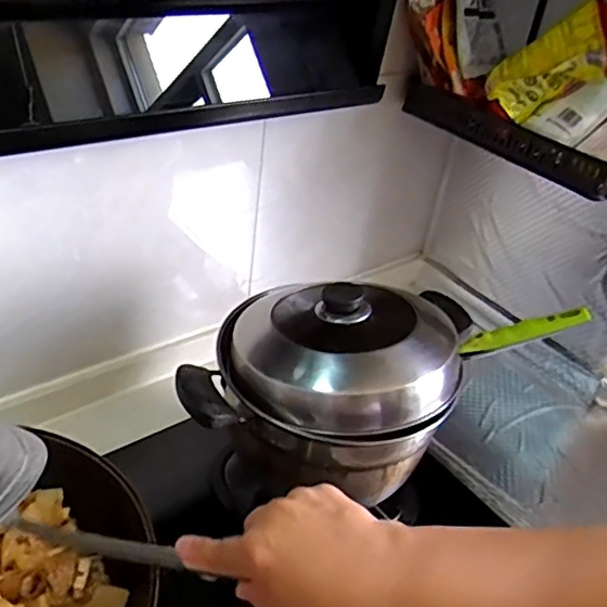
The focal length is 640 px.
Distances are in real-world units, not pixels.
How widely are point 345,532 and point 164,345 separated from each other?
1.883ft

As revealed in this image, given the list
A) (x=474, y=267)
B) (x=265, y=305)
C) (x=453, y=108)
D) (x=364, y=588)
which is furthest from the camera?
(x=474, y=267)

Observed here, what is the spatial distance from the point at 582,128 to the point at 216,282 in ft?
1.745

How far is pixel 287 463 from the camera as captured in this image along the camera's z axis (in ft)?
2.074

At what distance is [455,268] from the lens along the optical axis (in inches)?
48.20

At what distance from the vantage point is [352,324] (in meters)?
0.641

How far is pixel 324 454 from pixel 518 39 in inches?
30.16

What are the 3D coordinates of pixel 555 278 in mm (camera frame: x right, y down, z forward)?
(421, -43, 1072)

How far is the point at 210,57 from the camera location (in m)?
2.599

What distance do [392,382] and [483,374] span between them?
20.33 inches

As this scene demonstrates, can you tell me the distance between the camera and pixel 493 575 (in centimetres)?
36.0

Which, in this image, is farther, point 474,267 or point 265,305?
point 474,267

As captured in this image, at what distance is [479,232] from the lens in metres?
1.165

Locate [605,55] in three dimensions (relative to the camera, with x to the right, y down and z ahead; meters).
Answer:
(0.377, -0.310, 0.795)

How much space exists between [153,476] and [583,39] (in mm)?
790

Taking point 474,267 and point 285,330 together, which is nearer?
point 285,330

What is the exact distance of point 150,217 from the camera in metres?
0.816

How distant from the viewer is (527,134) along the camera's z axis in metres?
0.845

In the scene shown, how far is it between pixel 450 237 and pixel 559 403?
1.178ft

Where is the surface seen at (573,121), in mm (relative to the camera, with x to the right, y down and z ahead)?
(345, -232, 814)

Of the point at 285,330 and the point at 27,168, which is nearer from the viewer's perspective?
the point at 285,330

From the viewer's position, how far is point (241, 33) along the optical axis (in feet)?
7.654

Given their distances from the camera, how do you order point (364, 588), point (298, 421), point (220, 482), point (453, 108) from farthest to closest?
point (453, 108)
point (220, 482)
point (298, 421)
point (364, 588)
